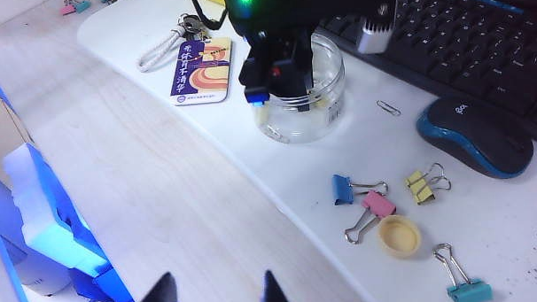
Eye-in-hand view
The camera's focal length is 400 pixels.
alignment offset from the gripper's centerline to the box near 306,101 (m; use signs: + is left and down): (-0.05, 0.09)
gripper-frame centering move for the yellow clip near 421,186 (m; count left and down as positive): (-0.14, 0.15)
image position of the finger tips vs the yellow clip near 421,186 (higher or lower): lower
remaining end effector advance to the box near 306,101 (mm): 252
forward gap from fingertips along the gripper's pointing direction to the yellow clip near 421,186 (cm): 21
